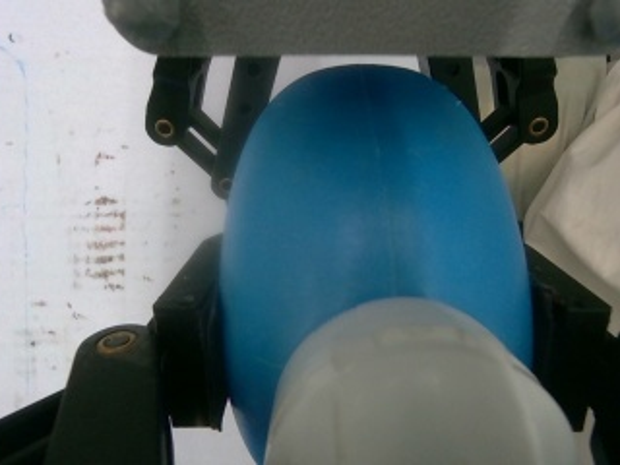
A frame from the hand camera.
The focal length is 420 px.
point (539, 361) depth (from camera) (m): 0.075
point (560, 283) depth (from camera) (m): 0.078
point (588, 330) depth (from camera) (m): 0.070
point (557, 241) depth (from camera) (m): 0.406
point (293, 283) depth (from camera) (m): 0.068
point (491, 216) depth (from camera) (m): 0.074
